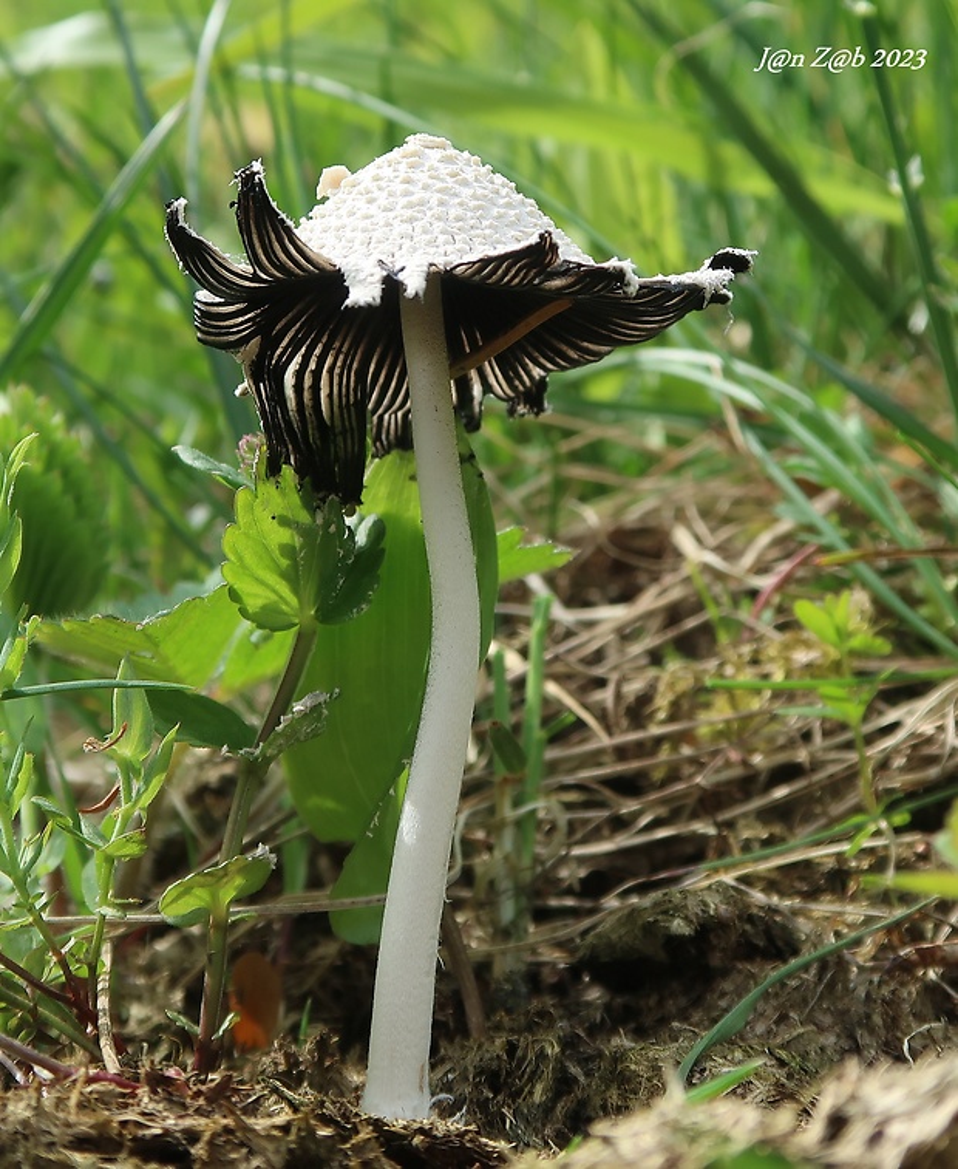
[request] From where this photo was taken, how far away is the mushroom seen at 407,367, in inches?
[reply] 8 in
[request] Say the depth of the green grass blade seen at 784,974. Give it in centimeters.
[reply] 19 cm
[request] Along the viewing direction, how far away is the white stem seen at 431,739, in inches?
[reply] 8 in
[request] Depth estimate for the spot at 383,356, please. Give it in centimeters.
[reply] 21 cm
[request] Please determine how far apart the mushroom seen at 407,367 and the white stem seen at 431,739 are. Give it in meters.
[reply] 0.04 m
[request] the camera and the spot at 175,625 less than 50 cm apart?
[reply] yes
